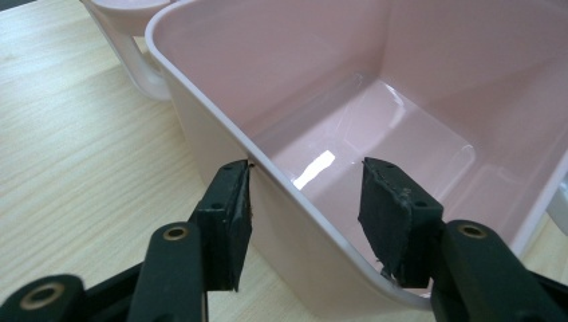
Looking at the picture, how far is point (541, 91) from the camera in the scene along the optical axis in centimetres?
19.9

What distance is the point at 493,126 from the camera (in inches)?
9.27

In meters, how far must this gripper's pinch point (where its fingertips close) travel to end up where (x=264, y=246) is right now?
0.076

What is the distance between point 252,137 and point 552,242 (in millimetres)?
246

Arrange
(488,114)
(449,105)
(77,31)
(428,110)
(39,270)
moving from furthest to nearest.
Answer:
(77,31)
(428,110)
(449,105)
(488,114)
(39,270)

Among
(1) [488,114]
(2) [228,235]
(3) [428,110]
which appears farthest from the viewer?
(3) [428,110]

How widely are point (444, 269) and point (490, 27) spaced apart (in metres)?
0.212

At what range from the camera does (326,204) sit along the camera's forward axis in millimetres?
220

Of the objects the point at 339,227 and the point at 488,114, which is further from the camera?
the point at 488,114

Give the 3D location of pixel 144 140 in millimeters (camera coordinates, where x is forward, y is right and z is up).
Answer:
(241, -116, 18)

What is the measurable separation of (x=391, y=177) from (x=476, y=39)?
0.642 feet

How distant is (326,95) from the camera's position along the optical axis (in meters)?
0.279

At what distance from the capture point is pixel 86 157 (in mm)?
228

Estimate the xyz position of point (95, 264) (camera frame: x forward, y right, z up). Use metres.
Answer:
(0.187, -0.122, -0.067)

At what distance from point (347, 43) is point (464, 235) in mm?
226

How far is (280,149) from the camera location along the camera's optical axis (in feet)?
0.796

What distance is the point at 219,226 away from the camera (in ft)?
0.218

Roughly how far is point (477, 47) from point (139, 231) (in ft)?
0.913

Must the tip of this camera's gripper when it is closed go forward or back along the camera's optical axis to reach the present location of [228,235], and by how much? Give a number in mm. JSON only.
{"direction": "back", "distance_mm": 46}

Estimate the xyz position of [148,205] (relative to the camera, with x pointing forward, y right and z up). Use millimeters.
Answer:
(211, -99, -32)

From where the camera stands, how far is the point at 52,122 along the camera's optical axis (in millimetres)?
243

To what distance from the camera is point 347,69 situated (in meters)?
0.281

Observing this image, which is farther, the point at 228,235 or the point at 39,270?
the point at 39,270

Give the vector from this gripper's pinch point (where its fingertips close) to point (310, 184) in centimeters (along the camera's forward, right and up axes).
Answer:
(11.5, 1.1, -1.1)

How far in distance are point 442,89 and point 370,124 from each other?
0.222 feet

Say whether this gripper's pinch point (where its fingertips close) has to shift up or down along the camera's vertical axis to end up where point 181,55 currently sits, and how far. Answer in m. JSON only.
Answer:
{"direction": "up", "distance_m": 0.058}

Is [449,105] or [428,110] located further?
[428,110]
